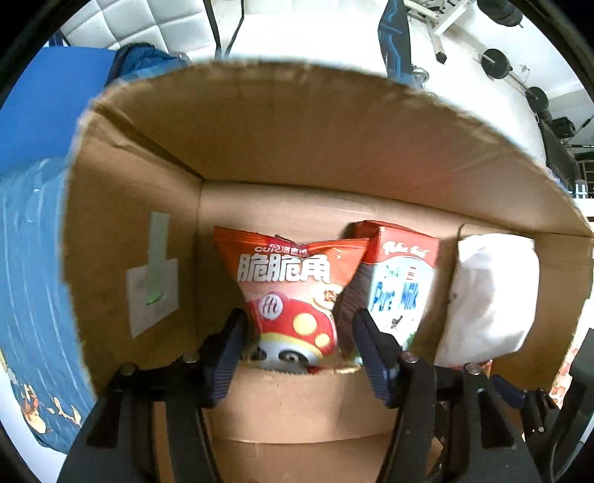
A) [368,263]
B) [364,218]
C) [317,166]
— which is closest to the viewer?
[317,166]

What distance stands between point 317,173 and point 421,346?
16.2 centimetres

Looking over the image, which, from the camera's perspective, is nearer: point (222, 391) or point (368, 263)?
point (222, 391)

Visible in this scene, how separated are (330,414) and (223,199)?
190 millimetres

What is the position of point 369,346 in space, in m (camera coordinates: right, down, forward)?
(0.030, 0.039, 0.086)

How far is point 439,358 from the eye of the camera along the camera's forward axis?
143mm

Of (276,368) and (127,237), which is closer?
(127,237)

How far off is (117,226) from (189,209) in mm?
58

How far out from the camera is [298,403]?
0.155 m

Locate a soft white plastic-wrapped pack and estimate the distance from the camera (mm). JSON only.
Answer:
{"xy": [489, 294], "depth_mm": 116}

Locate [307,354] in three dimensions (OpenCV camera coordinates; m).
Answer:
(0.005, 0.050, 0.102)

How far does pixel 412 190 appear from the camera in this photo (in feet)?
0.369

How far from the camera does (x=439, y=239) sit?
15.1cm

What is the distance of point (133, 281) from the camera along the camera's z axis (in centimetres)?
7.2

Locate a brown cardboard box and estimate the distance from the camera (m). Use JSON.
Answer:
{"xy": [122, 223], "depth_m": 0.063}

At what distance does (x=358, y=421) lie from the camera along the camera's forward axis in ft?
0.546

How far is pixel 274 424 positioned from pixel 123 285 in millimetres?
170

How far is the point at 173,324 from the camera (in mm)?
106

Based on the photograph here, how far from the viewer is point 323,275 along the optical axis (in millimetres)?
109
